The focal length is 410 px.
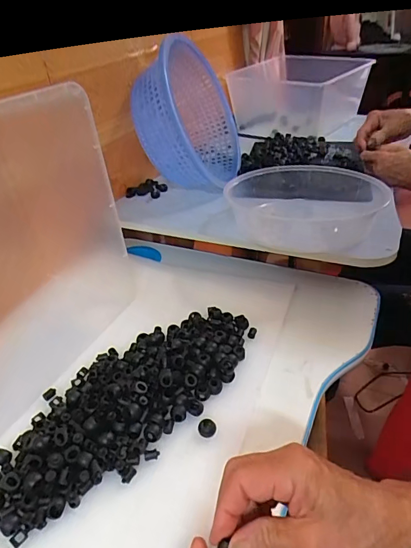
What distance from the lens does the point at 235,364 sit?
479mm

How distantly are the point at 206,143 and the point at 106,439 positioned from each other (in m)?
0.727

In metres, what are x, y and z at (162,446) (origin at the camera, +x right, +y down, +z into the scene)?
(-0.043, 0.172, 0.405)

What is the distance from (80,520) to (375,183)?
612 mm

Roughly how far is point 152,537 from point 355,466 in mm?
907

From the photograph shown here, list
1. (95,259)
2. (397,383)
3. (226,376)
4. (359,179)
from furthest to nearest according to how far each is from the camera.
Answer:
(397,383) → (359,179) → (95,259) → (226,376)

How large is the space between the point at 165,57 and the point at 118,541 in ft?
2.132

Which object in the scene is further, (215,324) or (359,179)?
(359,179)

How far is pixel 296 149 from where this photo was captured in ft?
3.129

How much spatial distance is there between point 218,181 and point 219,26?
71.3 cm

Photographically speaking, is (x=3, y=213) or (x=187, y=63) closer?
(x=3, y=213)

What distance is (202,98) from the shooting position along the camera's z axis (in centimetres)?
90.5

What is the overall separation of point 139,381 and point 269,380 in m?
0.151

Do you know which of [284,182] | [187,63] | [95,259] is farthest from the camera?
[187,63]

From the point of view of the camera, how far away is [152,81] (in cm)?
68.1

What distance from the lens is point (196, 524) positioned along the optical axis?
1.123 ft

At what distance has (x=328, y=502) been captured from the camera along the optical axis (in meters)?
0.258

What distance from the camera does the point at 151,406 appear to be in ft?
1.383

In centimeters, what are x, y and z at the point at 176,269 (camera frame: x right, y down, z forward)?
(-4.8, -0.8, 67.5)

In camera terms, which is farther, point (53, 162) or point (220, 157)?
point (220, 157)

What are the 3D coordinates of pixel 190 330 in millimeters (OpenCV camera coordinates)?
(-20, 72, 523)

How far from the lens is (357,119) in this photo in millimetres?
1125

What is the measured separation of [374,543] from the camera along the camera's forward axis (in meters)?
0.252
